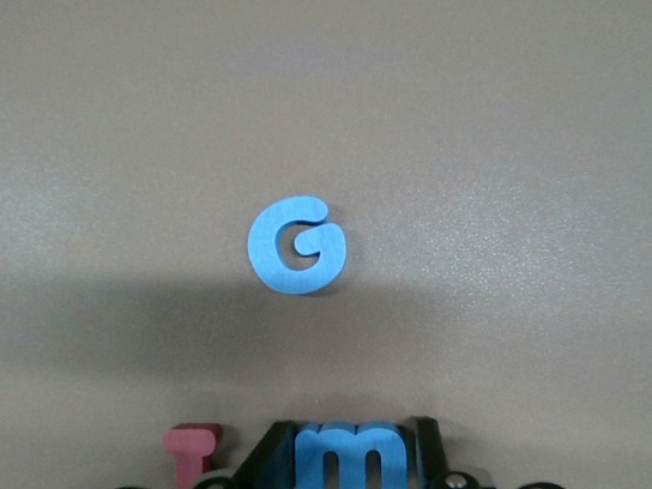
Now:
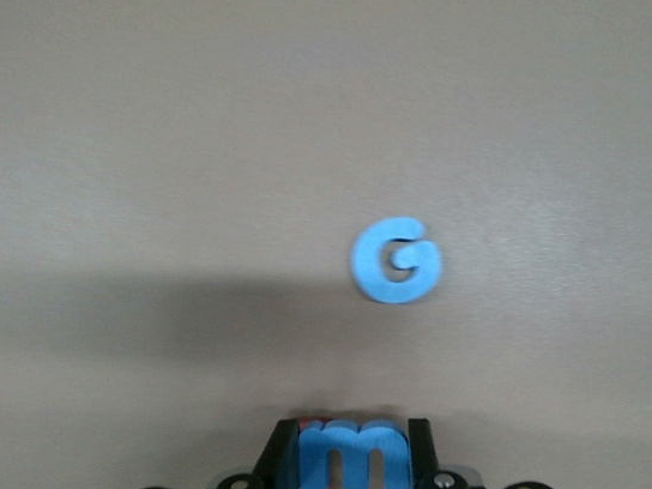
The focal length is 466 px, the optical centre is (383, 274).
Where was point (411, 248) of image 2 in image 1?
[315, 232]
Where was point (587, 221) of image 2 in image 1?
[519, 206]
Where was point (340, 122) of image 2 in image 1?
[243, 91]
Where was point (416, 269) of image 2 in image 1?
[320, 255]
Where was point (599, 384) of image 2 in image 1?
[530, 389]
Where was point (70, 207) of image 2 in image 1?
out of view
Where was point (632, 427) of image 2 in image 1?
[566, 439]
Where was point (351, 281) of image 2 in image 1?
[253, 270]
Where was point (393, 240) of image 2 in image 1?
[295, 222]
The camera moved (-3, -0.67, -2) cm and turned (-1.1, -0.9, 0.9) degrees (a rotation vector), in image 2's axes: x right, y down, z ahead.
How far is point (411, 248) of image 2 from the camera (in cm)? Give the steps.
Same point in image 1: (315, 232)
Lens distortion: small
Without the rotation = (315, 232) rotated by (1.1, 0.9, -0.9) degrees = (322, 224)
Disparity in x = 322 − 411 = -89 px
Pixels from centre = 322 − 383 = -61 px
Depth = (focal length × move right − pixels from centre × move ahead) ÷ disparity = (466 × (-3) − (-61) × (-2)) ÷ (-89) = (-1398 − 122) ÷ (-89) = -1520 ÷ (-89) = 17.1 cm
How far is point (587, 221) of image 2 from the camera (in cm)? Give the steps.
Same point in image 1: (519, 206)
Lens distortion: small
Without the rotation = (519, 206) rotated by (1.1, 0.9, -0.9) degrees = (526, 194)
Disparity in x = 526 − 587 = -61 px
Pixels from centre = 526 − 383 = 143 px
Depth = (focal length × move right − pixels from centre × move ahead) ÷ disparity = (466 × (-3) − 143 × (-2)) ÷ (-61) = (-1398 − (-286)) ÷ (-61) = -1112 ÷ (-61) = 18.2 cm
